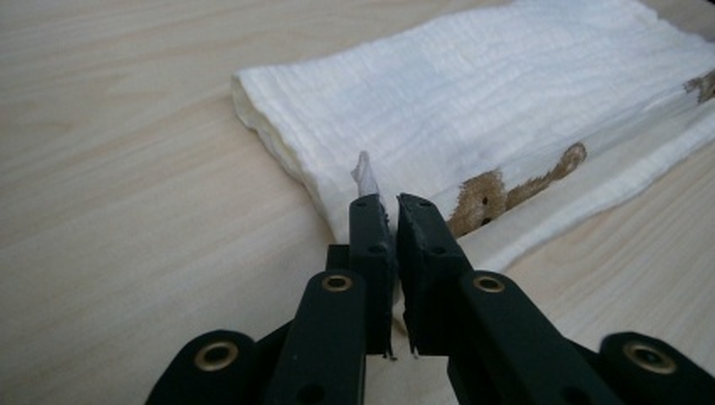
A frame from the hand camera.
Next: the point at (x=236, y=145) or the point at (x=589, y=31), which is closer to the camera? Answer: When the point at (x=236, y=145) and the point at (x=589, y=31) are compared by distance to the camera, the closer is the point at (x=236, y=145).
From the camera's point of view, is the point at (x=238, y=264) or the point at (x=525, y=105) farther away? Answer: Of the point at (x=525, y=105) and the point at (x=238, y=264), the more distant from the viewpoint is the point at (x=525, y=105).
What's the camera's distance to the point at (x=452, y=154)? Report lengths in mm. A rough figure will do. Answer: The point at (x=452, y=154) sits 175mm from the camera.
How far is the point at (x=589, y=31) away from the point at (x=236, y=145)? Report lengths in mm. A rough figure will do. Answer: Straight-line distance, the point at (x=589, y=31) to the point at (x=236, y=145): 250mm.
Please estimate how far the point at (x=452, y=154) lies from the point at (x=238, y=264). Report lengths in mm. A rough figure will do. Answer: Taking depth into account, the point at (x=452, y=154) and the point at (x=238, y=264) are 108mm apart.
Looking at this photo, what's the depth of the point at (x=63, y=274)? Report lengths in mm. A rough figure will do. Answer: The range from the camera to the point at (x=63, y=274) is 128mm.
